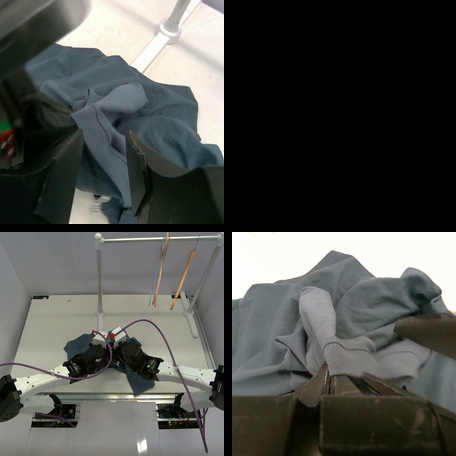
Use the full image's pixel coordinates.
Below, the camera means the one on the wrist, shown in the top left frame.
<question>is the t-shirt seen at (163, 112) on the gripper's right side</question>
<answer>Yes.</answer>
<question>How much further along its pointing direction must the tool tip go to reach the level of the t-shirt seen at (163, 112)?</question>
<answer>14 cm.</answer>
